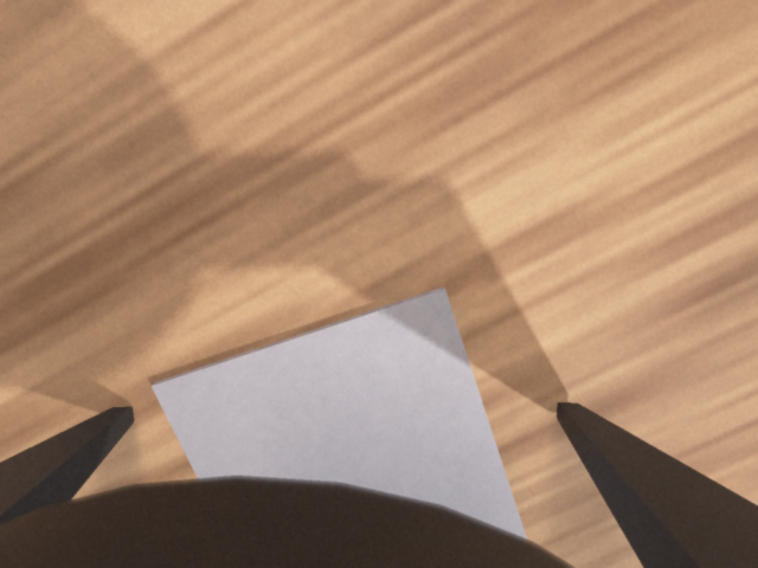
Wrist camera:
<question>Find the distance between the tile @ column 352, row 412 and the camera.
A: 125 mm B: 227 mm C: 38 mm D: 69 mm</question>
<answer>A</answer>
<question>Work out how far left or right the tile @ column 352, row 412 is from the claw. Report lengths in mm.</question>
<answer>Right by 2 mm.</answer>
